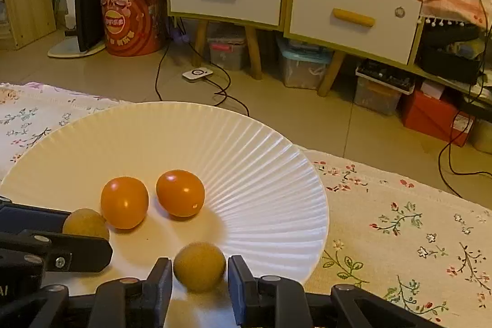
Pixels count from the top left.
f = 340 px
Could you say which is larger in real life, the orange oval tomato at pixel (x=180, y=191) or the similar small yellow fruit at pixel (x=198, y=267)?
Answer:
the orange oval tomato
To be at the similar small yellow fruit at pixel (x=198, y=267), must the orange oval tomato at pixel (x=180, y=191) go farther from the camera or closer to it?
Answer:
closer
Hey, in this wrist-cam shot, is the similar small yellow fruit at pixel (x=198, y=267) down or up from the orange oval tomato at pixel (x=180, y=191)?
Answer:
down
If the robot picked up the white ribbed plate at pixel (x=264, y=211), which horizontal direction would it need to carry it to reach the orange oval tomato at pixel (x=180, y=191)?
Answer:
left
